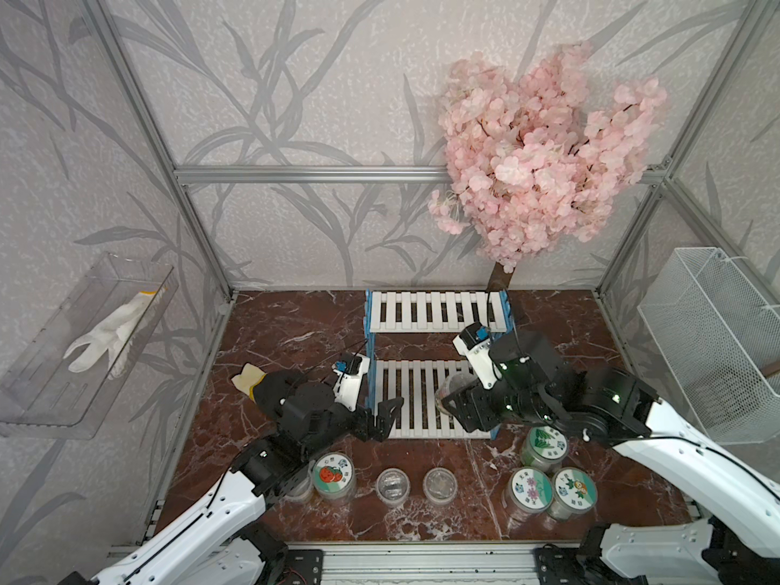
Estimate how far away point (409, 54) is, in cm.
79.2
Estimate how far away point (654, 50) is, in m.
0.789
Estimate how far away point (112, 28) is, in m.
0.737
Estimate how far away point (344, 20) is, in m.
0.747
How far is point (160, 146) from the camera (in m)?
0.892
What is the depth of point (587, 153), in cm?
71.2
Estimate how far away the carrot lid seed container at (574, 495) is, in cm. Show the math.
Physical size ≈ 8.1 cm
Edges: (552, 490), (595, 500)
Apparent size = sqrt((595 - 552)^2 + (500 - 490)^2) = 44 px
Focal length ≈ 400 px
Depth = focal length * physical size / apparent size = 400 * 8.1 / 44 = 73.6 cm
